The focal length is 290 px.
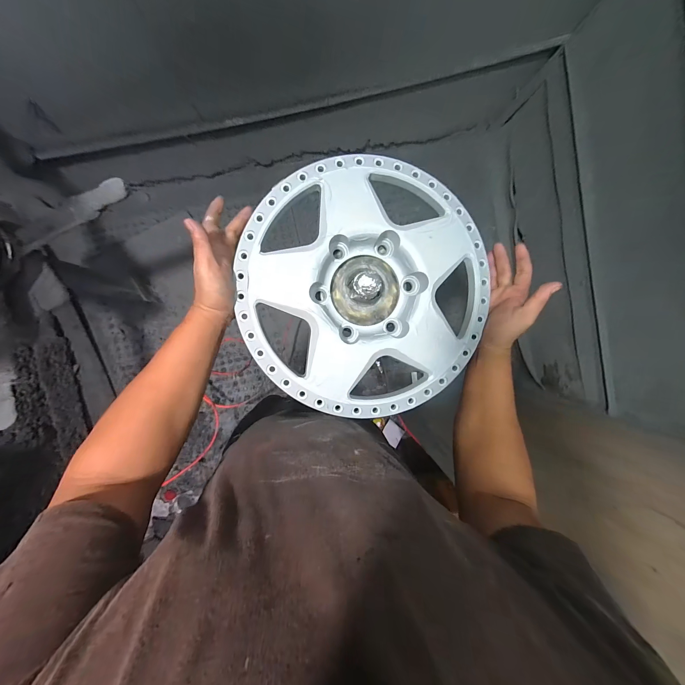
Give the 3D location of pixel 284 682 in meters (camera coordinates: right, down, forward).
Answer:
(-0.029, 0.170, 0.144)

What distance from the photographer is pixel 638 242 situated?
859mm

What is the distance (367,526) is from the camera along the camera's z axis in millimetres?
231

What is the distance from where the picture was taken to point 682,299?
0.741 metres

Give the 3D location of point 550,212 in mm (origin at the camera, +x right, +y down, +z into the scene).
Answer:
(824, -514, 1145)

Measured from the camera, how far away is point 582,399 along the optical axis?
110.6 centimetres

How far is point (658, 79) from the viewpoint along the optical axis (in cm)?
75.4

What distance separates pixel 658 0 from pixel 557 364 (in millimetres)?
1079

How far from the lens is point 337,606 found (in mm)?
179

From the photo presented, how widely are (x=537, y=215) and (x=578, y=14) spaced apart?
1.896 feet

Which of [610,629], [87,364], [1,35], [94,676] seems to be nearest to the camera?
[94,676]

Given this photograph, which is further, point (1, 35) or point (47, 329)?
point (47, 329)

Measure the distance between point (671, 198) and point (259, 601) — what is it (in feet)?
3.972

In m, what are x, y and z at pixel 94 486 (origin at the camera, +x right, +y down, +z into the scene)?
(-0.242, 0.140, 0.281)

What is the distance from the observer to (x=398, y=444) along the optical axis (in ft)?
4.739

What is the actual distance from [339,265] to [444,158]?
1.395m

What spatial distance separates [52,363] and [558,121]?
82.75 inches

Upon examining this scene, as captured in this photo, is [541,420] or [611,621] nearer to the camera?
[611,621]

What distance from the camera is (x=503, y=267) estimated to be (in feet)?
1.548

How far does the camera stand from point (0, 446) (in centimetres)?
89.1

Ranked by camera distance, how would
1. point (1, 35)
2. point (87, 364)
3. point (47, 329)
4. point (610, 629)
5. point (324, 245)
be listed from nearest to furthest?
point (610, 629), point (324, 245), point (1, 35), point (47, 329), point (87, 364)

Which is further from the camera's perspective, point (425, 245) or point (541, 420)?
point (541, 420)

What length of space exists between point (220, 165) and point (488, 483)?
1462mm
